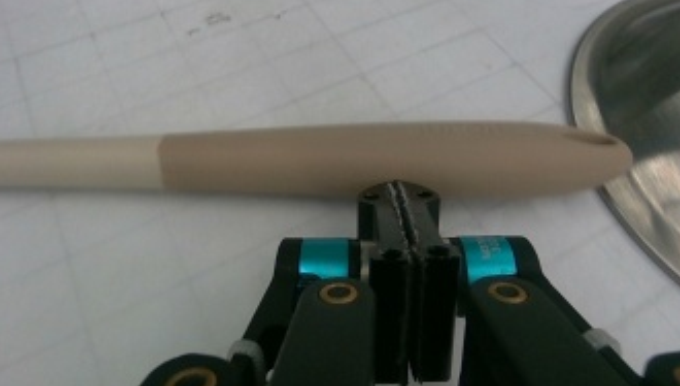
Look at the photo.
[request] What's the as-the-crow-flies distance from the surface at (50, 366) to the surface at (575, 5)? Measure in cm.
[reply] 19.6
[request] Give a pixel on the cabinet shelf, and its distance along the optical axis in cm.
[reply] cabinet shelf not found
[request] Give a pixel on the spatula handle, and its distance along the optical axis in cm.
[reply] (324, 159), 10.2 centimeters
